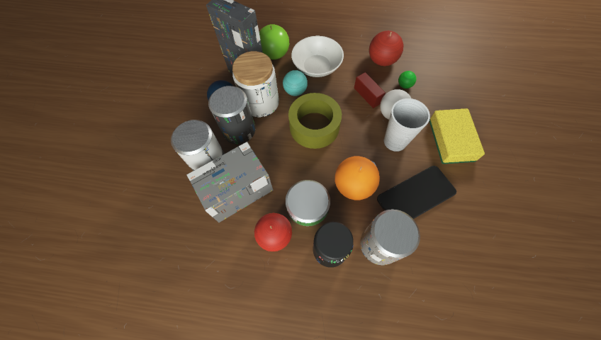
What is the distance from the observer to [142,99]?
0.690 metres

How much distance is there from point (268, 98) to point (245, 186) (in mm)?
211

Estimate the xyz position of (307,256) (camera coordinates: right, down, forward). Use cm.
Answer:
(1.4, 15.9, 53.2)

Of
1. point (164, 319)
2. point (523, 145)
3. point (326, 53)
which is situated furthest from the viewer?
point (326, 53)

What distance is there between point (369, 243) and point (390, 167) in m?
0.202

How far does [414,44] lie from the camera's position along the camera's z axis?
745 millimetres

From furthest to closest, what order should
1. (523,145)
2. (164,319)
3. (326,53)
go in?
(326,53), (523,145), (164,319)

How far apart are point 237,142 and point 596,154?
760 millimetres

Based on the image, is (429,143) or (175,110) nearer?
(429,143)

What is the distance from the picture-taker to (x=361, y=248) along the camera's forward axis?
0.535 meters

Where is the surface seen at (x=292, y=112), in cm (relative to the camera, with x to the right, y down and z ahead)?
(-1.7, -12.0, 60.7)

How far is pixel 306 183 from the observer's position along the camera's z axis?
1.819 feet

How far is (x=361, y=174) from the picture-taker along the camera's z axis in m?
0.514

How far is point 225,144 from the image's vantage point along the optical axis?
63.3 cm

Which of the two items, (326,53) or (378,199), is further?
(326,53)

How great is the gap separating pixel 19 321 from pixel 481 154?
0.899 metres

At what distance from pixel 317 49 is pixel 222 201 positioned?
46.3cm

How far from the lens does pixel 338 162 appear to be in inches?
24.01

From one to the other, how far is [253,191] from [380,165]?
270 millimetres

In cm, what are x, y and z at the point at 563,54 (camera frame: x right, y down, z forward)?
(66.0, -29.0, 72.0)

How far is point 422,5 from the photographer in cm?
80.5

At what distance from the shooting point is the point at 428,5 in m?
0.805
